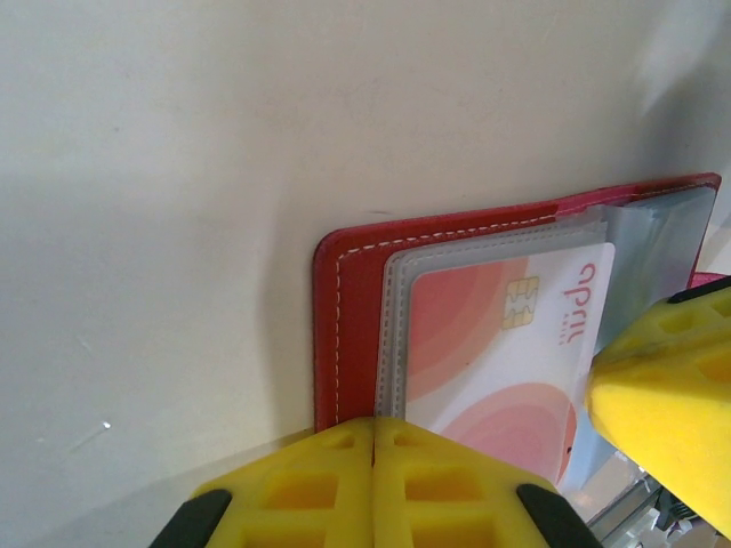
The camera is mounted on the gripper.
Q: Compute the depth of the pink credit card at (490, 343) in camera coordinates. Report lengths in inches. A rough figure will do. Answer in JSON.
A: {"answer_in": 4}
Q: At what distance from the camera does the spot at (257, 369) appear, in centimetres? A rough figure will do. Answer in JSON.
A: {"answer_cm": 7}
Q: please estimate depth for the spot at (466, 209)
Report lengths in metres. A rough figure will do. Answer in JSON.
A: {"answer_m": 0.09}
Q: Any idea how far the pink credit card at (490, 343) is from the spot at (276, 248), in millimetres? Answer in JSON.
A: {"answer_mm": 52}
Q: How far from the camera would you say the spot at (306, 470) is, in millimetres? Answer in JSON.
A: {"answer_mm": 71}
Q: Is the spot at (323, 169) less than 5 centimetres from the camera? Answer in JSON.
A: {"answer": false}
